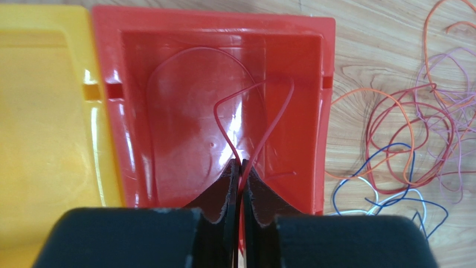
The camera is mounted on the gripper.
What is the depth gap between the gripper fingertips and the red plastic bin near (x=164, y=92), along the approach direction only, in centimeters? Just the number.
6
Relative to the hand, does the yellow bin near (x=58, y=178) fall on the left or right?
left
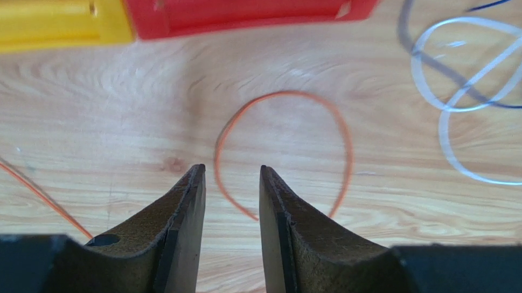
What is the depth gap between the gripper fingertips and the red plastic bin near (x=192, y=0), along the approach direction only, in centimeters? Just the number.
6
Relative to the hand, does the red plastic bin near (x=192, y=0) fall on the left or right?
left
